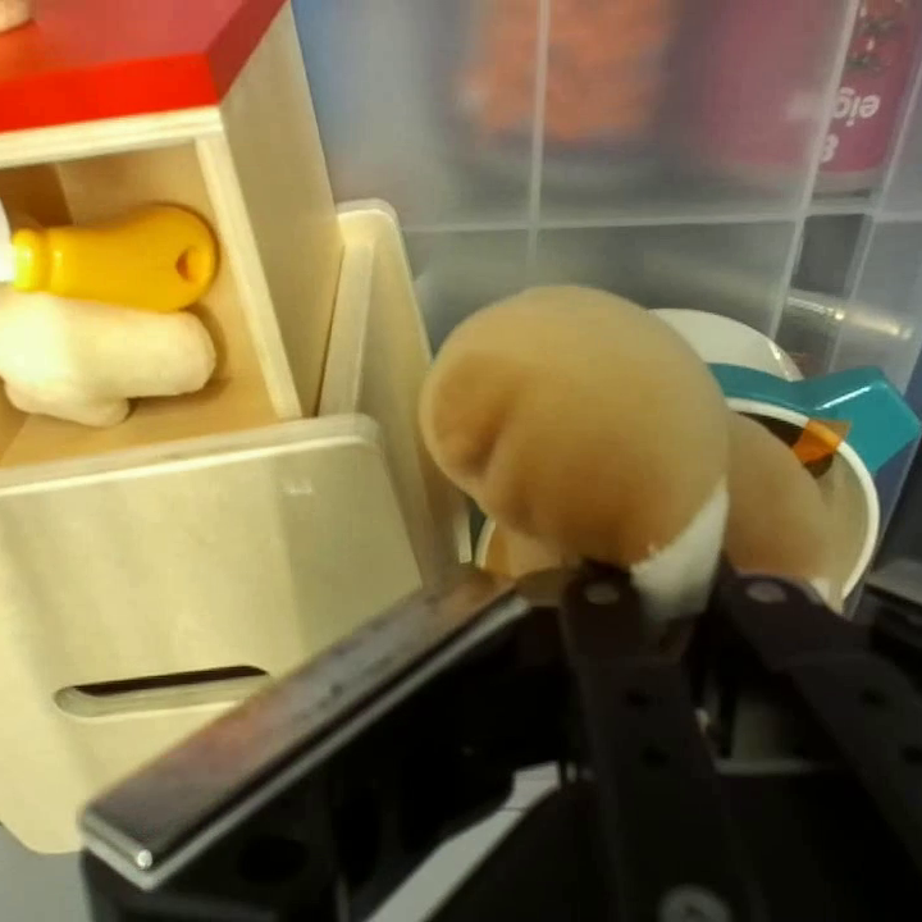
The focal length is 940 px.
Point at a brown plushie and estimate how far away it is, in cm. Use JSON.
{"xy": [585, 437], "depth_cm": 14.8}
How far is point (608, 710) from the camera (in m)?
0.097
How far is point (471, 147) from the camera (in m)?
0.273
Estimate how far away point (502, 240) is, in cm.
29.2
